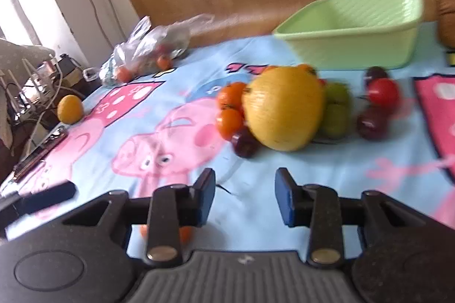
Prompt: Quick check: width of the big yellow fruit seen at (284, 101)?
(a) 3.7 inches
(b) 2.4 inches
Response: b

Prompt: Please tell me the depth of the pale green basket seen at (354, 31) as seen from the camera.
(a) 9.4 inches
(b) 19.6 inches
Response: a

